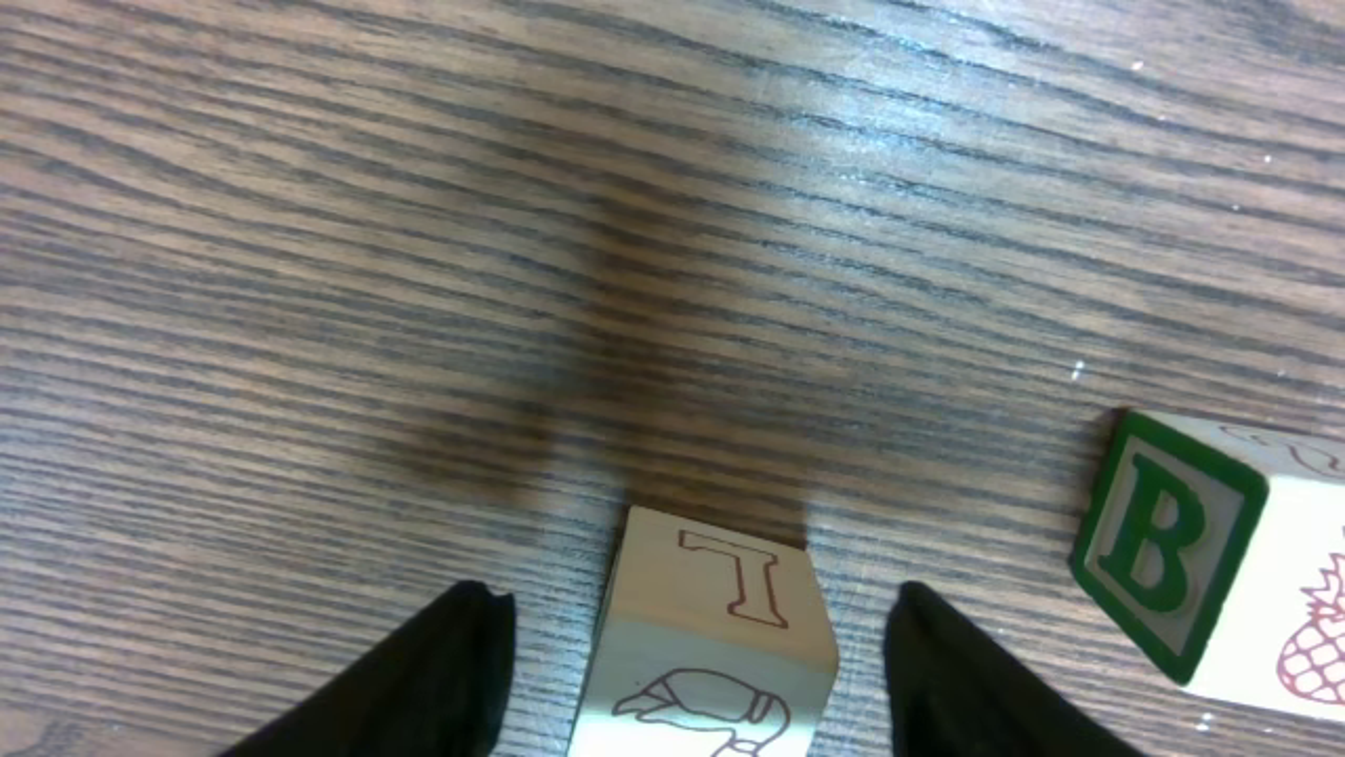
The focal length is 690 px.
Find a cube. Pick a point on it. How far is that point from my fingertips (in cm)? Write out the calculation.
Where the fingertips would meet: at (668, 622), depth ≈ 9.5 cm
Cube: at (711, 665), depth ≈ 8.5 cm
Ahead = object depth - fingertip depth = 8.5 - 9.5 = -1.0 cm
Right of the fingertips ≈ 0.5 cm
Down from the fingertips ≈ 0.2 cm
Straight-line distance = √(ahead² + right² + down²) = √((-1.0)² + 0.5² + 0.2²) = 1.1 cm
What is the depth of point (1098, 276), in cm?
10.1
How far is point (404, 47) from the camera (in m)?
0.098
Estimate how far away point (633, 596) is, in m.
0.088
